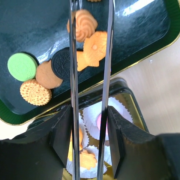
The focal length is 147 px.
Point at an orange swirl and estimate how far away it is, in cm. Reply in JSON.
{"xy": [86, 23], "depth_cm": 19.1}
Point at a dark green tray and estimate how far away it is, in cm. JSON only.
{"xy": [8, 22], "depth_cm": 20.6}
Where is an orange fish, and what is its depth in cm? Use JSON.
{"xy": [93, 50], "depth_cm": 19.7}
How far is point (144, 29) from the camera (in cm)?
20.6
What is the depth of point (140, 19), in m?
0.201
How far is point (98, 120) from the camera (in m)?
0.255
